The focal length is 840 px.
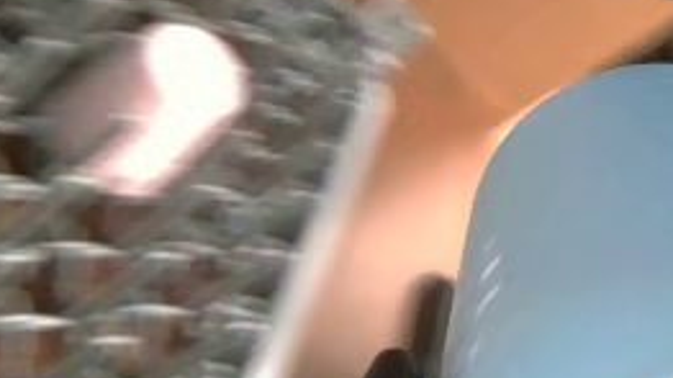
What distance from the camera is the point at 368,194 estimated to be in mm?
723

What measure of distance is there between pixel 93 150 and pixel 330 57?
10.52 inches

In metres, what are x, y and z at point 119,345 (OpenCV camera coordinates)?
(-0.110, 0.080, 0.462)

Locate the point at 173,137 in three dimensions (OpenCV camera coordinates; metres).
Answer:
(-0.087, -0.029, 0.472)

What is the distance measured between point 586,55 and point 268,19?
1.423ft

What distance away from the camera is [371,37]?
71.1cm

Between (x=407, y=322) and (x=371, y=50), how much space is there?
227 mm

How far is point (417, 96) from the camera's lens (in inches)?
34.69

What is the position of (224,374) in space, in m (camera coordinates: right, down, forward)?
(-0.059, 0.101, 0.487)

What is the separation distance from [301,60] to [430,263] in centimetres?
21.2

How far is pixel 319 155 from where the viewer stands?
63.6 cm

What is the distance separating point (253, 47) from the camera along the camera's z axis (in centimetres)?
65.5

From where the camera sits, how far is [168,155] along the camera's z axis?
1.588 feet

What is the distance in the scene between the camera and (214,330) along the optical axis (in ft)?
1.638

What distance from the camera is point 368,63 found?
0.703m

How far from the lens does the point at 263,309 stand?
526mm
